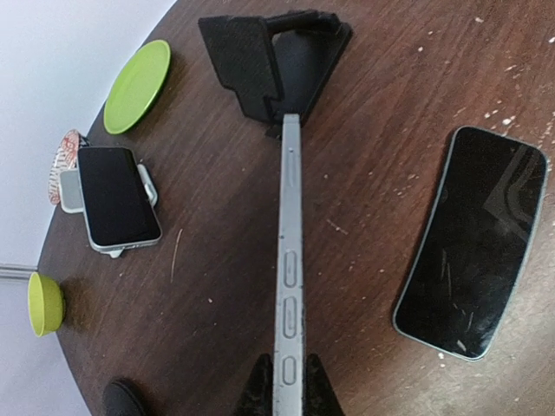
If you stretched a string from the point at (228, 322) straight to the point at (197, 125), how long would it be? (Unit: inches) Around 7.9 inches.
Determine whether the point at (121, 84) is located at a distance greater than 6 inches from the camera. Yes.
Please tell me the depth of the point at (197, 125) as seen from the camera. (Unit: inches) Around 11.5 inches.
How far is the point at (324, 277) from where the picture was taken? (Unit: inches) Around 8.1 inches.
